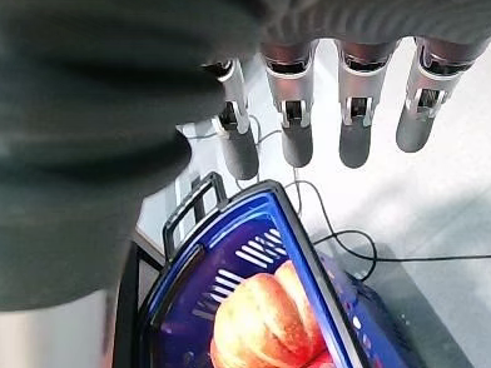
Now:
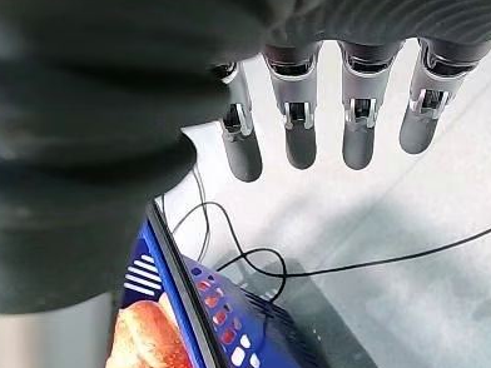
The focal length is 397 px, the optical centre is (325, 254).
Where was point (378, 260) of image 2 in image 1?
[476, 255]
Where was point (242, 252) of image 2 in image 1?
[333, 231]
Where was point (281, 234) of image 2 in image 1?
[373, 218]
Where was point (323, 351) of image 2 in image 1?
[412, 336]
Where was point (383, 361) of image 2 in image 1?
[475, 354]
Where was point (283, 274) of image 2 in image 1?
[373, 258]
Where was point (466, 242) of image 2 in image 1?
out of view
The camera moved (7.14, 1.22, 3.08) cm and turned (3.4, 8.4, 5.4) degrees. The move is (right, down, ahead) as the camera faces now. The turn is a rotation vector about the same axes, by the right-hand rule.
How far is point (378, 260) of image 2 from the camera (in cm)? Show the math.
Same point in image 1: (476, 255)
Lens distortion: small
Without the rotation = (476, 255) rotated by (-3.4, -8.4, -5.4) degrees = (413, 267)
Shift in x = 413 - 378 = 35 px
Pixels from centre = 413 - 325 = 88 px
Depth = (focal length * move right - pixels from centre * move ahead) / shift = (397 * 7.14 - 88 * 3.08) / 35 = (2834.58 - 271.04) / 35 = 2563.54 / 35 = 73.2 cm
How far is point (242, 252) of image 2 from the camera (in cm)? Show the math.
Same point in image 1: (333, 231)
Lens distortion: small
Without the rotation = (333, 231) rotated by (-3.4, -8.4, -5.4) degrees = (274, 257)
Shift in x = 274 - 242 = 32 px
Pixels from centre = 274 - 325 = -51 px
Depth = (focal length * move right - pixels from centre * move ahead) / shift = (397 * 7.14 - (-51) * 3.08) / 32 = (2834.58 - (-157.08)) / 32 = 2991.66 / 32 = 93.5 cm
